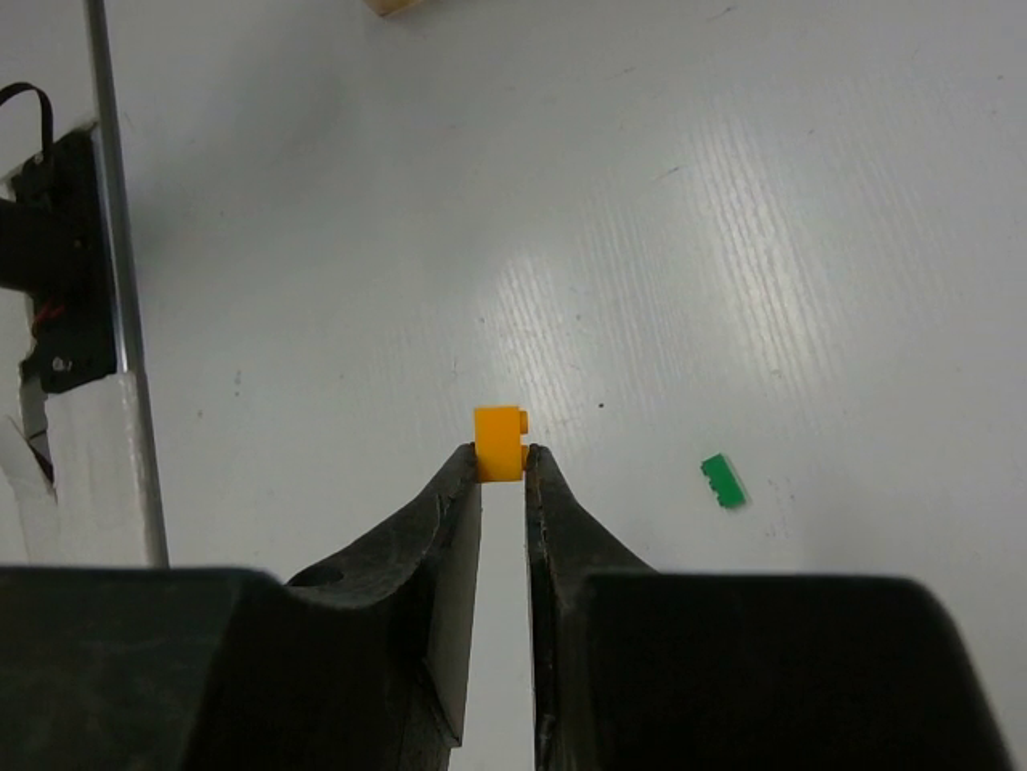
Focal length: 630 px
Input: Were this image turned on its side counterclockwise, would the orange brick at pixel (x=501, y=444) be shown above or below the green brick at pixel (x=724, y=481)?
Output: below
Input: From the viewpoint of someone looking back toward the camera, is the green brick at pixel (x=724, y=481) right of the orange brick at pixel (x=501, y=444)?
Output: no
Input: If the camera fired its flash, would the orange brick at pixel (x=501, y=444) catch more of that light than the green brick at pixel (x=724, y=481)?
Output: yes
